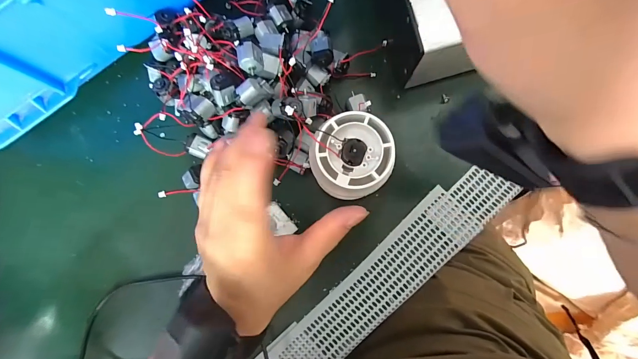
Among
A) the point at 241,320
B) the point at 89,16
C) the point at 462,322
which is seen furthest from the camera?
the point at 462,322

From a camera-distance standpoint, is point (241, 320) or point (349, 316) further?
point (349, 316)

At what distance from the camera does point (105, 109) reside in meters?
0.312

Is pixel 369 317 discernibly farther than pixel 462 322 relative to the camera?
No

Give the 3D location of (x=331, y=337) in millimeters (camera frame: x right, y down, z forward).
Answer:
(11, 144, 285)

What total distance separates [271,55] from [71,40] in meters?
0.163

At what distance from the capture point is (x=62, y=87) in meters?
0.282

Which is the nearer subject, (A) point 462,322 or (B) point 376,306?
(B) point 376,306

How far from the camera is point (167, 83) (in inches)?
11.29

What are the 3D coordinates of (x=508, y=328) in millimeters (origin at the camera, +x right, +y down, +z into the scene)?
(190, 150, 313)

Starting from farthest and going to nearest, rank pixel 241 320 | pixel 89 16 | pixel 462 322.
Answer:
pixel 462 322 → pixel 89 16 → pixel 241 320

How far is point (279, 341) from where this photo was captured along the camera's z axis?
0.286 m

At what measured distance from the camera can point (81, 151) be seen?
1.026 ft

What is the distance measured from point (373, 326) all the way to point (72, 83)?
353mm

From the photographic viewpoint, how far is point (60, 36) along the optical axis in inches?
9.72

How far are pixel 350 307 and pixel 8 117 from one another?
0.349 m

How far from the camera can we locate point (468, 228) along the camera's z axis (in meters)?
0.283

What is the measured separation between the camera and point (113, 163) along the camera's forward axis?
0.318 m

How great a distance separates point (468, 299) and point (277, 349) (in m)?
0.203

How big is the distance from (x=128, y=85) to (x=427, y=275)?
344mm

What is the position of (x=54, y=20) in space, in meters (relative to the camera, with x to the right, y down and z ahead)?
(-0.197, -0.119, 0.232)

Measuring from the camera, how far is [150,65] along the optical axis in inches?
11.36

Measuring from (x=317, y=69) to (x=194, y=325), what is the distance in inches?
8.99
